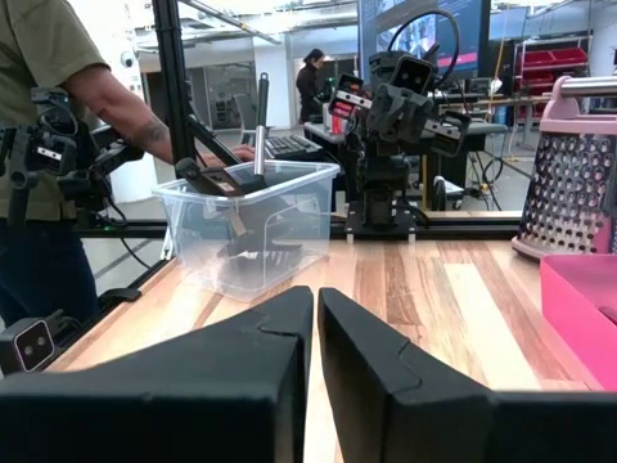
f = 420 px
- Which one's nearer, the surface at (108, 309) or the surface at (397, 248)?
- the surface at (108, 309)
- Depth of the surface at (253, 355) from the viewer? Write numbers in words.
- seven centimetres
- Judging from the image, how far is the surface at (171, 335) from the surface at (58, 234)? Write numbers in words.
- fifty centimetres
- Let me know the depth of the surface at (171, 335). Write numbers in words.
- forty-eight centimetres
